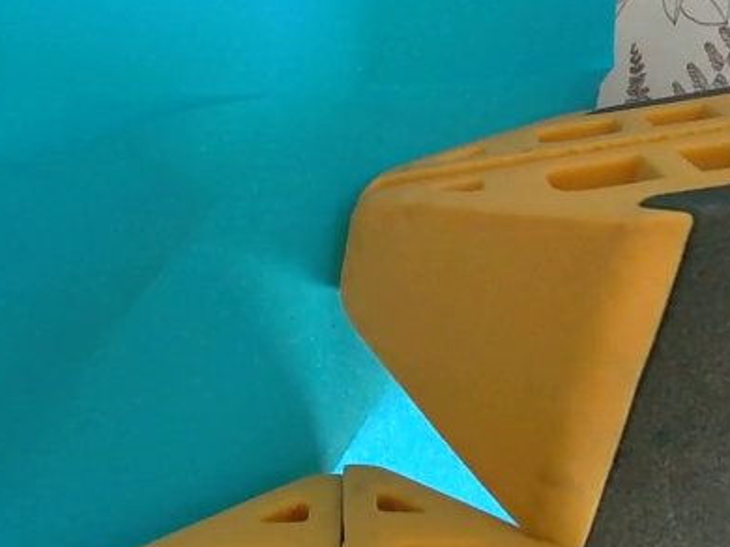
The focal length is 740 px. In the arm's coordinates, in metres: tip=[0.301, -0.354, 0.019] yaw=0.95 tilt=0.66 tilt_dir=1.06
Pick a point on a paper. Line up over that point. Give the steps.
Paper: at (204, 64)
Going straight down, the gripper lands at: (306, 475)
Offset right in the image ≈ -0.010 m
Offset up in the image ≈ 0.055 m
Image right, in the arm's axes = (cos(yaw), sin(yaw)) = (cos(0.95), sin(0.95)) = (0.582, 0.813)
Image up, in the arm's axes = (-sin(yaw), cos(yaw)) = (-0.813, 0.582)
Move = offset right × image right + offset up × image up = -0.010 × (0.582, 0.813) + 0.055 × (-0.813, 0.582) = (-0.051, 0.024) m
New position = tip + move = (0.301, -0.354) + (-0.051, 0.024) = (0.250, -0.330) m
Length of the move = √((-0.051)² + 0.024²) = 0.056 m
Lined up before moving (within 0.02 m)? 0.056 ≥ 0.02, so no
